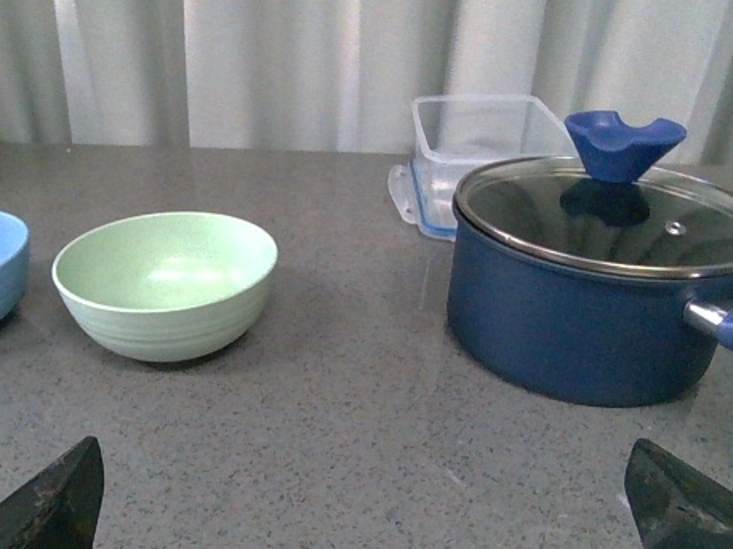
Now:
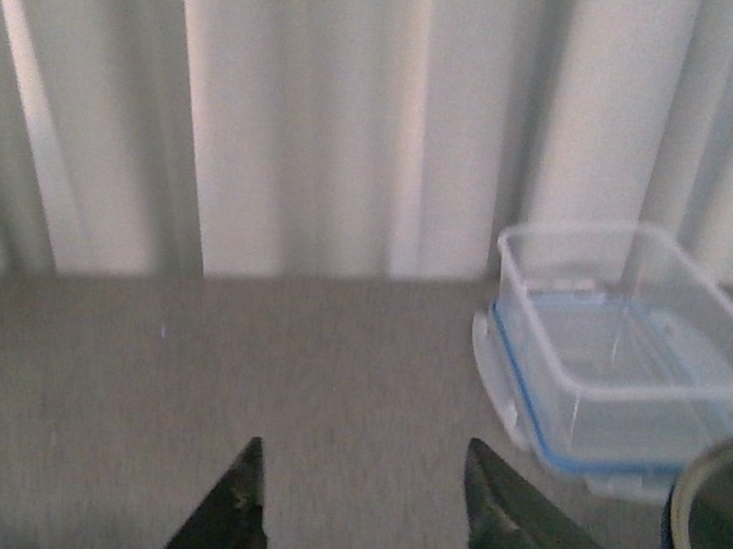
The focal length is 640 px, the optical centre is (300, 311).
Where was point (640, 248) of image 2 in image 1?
[527, 122]
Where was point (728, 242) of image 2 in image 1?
hidden
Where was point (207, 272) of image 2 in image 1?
[192, 146]
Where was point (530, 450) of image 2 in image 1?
[415, 225]
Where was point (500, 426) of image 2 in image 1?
[398, 218]
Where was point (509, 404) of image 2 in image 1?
[405, 201]
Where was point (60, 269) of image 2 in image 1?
[75, 141]
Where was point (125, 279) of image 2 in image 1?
[126, 149]
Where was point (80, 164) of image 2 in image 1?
[95, 43]
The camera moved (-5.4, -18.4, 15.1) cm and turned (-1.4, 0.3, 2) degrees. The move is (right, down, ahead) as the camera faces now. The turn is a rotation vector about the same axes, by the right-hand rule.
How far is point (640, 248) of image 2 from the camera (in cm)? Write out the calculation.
In image 1: (527, 122)
Lens distortion: small
Corrected for the turn = (527, 122) rotated by (1.4, -0.3, -2) degrees = (518, 97)
Shift in y = 97 - 248 = -151 px
Pixels from centre = 97 - 311 = -214 px
Depth = (focal length * move down - pixels from centre * move ahead) / shift = (640 * (-18.4) - (-214) * 15.1) / (-151) = (-11776 - (-3231.4)) / (-151) = -8544.6 / (-151) = 56.6 cm
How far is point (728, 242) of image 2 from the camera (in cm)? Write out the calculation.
In image 1: hidden, so can't triangulate
Depth ≈ 57.6 cm
